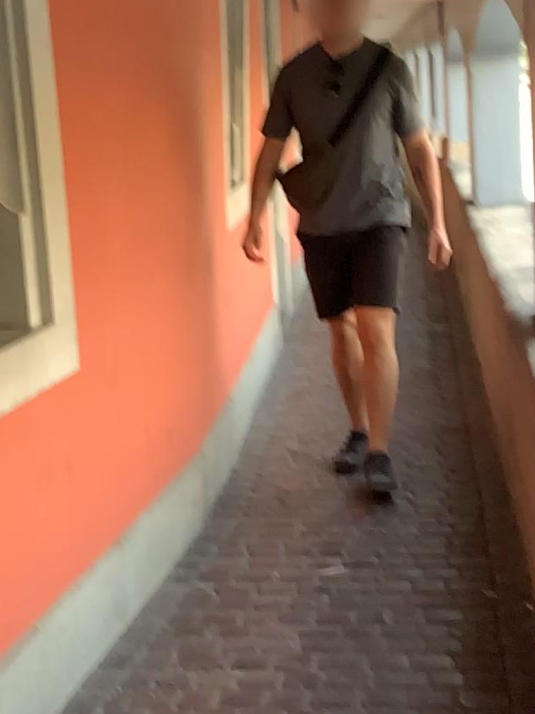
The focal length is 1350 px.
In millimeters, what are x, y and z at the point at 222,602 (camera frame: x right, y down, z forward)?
(-120, 663, 3638)

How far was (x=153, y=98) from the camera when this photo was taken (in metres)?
3.82

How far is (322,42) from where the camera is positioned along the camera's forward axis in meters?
4.43

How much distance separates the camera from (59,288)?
3074mm

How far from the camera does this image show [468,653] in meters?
3.26

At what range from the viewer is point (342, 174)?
4489mm

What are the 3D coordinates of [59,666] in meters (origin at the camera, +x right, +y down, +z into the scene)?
(-0.48, 0.71, 3.09)

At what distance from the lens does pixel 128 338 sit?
3643 millimetres

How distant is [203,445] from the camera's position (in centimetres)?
449

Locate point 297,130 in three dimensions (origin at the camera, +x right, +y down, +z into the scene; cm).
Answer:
(10, -75, 447)

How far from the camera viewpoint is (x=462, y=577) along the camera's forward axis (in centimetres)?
376

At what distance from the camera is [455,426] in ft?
16.1
